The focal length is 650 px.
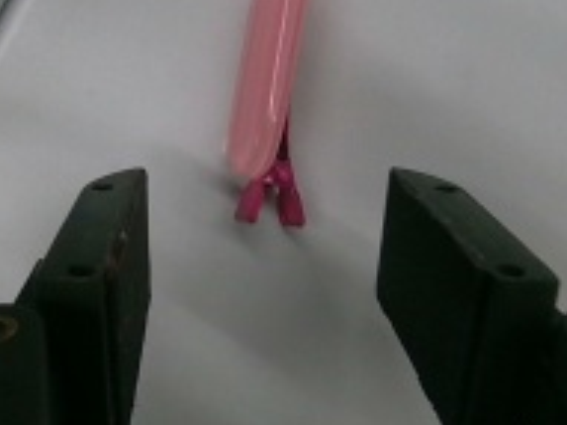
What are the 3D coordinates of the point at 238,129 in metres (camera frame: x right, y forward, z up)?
(-0.009, 0.122, 0.016)

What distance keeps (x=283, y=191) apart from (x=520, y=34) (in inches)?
2.23

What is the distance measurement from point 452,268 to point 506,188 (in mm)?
55

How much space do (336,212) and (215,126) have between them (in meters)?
0.029

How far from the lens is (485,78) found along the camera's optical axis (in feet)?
0.427

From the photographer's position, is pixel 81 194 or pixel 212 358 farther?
pixel 212 358

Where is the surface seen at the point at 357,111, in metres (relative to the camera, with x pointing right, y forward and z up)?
(0.014, 0.128, 0.020)

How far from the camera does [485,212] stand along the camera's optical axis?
8.9 cm

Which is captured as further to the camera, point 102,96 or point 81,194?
point 102,96

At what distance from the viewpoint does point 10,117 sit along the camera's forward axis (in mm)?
120

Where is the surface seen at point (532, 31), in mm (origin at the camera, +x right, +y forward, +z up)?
(48, 131, 36)

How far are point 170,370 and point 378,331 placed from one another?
4.1 cm

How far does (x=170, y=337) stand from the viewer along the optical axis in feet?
0.407

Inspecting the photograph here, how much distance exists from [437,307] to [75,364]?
4.5 centimetres

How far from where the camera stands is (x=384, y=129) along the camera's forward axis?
0.128 metres

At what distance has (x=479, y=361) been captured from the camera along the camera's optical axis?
76 mm

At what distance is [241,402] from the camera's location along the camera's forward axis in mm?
125

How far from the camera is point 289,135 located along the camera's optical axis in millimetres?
124

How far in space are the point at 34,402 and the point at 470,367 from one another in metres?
0.048

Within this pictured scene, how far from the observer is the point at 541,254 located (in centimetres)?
13.1
